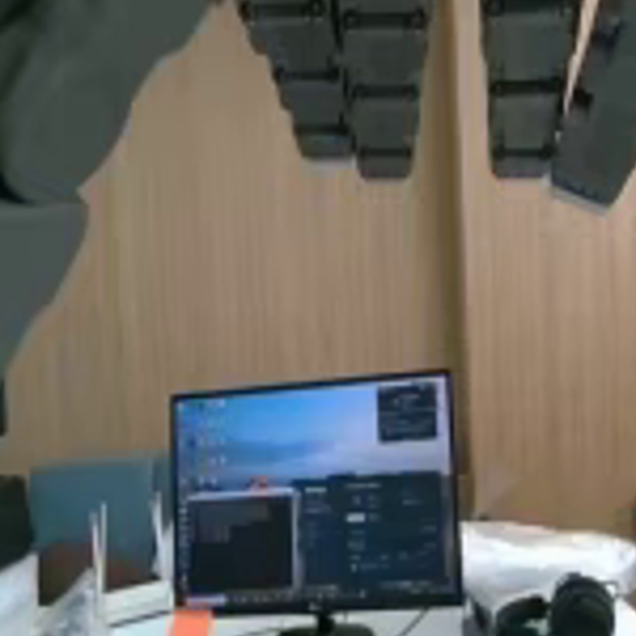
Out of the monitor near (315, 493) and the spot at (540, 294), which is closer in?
The monitor near (315, 493).
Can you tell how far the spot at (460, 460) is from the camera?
~2.59 meters.
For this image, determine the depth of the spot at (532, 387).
~2.51 meters.
